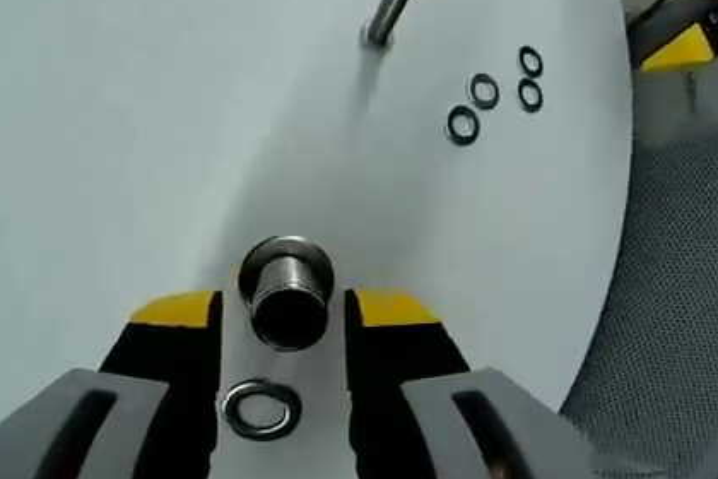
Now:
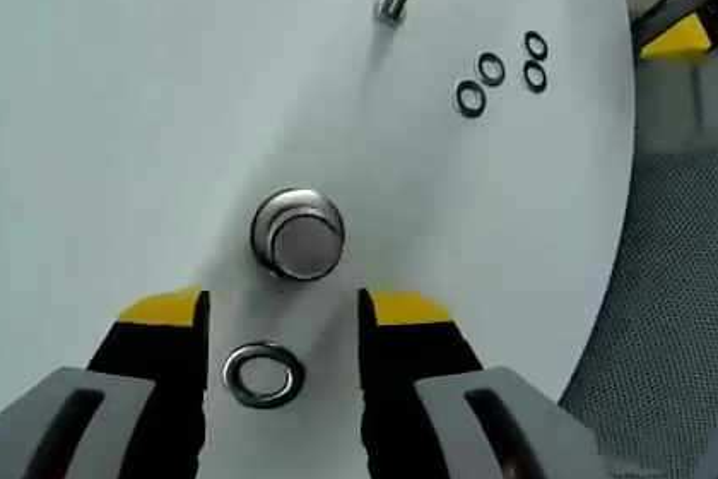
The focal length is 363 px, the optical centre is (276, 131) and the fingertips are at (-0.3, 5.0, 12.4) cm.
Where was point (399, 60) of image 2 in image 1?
[387, 89]
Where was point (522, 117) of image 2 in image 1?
[517, 139]
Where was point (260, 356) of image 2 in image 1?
[257, 393]
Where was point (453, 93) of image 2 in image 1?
[445, 120]
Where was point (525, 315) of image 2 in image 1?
[521, 328]
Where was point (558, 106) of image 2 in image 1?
[553, 124]
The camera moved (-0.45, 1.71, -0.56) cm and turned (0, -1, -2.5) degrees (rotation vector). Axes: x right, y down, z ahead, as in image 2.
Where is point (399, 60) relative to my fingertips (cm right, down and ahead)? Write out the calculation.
Same point in image 1: (387, 89)
Lens distortion: small
With the camera's turn undone = (387, 89) rotated by (0, 1, 2.5) degrees = (396, 94)
Disparity in y = 94 - 60 = 34 px
Pixels from centre = 94 - 131 = -37 px
Depth = (focal length * move down - pixels from centre * move ahead) / disparity = (363 * 1.71 - (-37) * (-0.56)) / 34 = (620.73 - 20.72) / 34 = 600.01 / 34 = 17.6 cm
Right of the camera ~ 6.3 cm
Down from the camera ~ -3.6 cm
Offset = (right, down, depth) - fingertips = (6.3, -3.6, 17.6) - (-0.3, 5.0, 12.4) = (6.6, -8.6, 5.2) cm
If I closed now, would that point be between the fingertips? no
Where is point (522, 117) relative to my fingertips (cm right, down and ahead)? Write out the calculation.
Same point in image 1: (517, 139)
Lens distortion: too large to triangulate
Estimated depth ~ 16.2 cm
Right of the camera ~ 13.2 cm
Down from the camera ~ -0.8 cm
Offset = (right, down, depth) - fingertips = (13.2, -0.8, 16.2) - (-0.3, 5.0, 12.4) = (13.5, -5.8, 3.8) cm
If I closed now, would that point be between the fingertips? no
